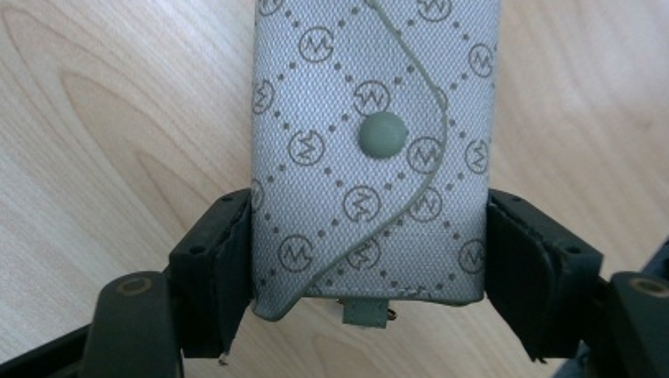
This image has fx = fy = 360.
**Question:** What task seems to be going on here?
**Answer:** Gripping a patterned pouch

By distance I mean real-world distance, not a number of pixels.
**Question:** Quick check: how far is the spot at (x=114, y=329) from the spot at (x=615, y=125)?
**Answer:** 9.9 inches

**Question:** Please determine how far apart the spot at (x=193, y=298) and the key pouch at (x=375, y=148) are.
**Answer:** 1.9 inches

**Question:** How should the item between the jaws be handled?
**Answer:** Hold it by both sides with a gentle squeeze so it doesn't get crushed or slip.

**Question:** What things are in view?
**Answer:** Grey patterned pouch, black gripper jaws, light wooden surface

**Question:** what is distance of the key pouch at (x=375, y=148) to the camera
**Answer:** 3.1 inches

